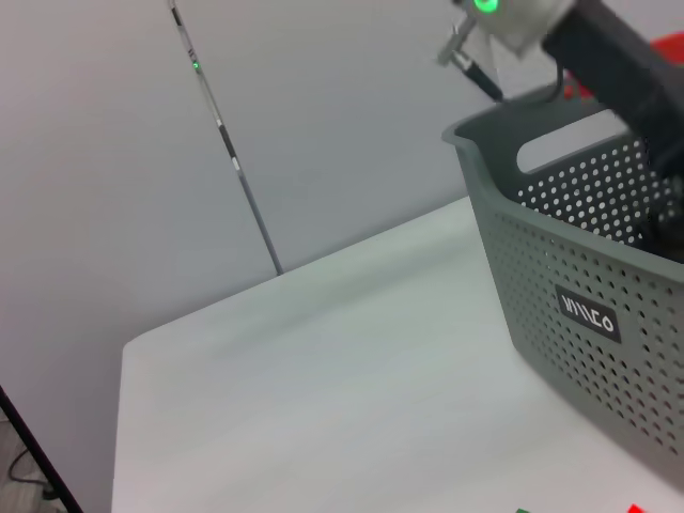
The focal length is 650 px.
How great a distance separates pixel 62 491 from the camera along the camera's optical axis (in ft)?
3.087

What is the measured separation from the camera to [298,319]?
725mm

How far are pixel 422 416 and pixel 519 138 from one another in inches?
9.22

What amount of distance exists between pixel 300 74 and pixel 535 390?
49.8cm

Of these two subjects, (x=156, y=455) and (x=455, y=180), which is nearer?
(x=156, y=455)

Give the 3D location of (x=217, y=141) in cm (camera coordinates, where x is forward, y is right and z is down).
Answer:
(80.6, -16.4, -14.6)

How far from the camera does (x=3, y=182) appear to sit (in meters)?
0.763

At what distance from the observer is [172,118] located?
78.3 centimetres

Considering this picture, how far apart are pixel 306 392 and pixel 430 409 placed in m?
0.129

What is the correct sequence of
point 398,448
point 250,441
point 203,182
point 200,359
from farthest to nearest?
point 203,182 > point 200,359 > point 250,441 > point 398,448

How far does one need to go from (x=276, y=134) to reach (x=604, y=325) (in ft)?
1.805

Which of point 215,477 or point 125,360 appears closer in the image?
point 215,477

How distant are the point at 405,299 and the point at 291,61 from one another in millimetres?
334

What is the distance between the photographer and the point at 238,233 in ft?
2.798

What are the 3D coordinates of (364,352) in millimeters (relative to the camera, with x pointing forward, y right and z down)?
(616, 15, 89)

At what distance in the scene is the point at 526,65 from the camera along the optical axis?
0.815 metres

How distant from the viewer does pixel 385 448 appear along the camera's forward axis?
483 mm

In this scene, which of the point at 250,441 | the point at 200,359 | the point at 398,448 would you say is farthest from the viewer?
the point at 200,359

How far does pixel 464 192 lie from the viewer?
3.015 ft

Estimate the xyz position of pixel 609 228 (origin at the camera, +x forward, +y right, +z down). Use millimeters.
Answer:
(575, 230, -27)

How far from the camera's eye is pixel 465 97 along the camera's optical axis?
87.4 centimetres

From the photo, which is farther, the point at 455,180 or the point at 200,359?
the point at 455,180

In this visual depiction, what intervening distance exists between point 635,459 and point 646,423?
0.046 m
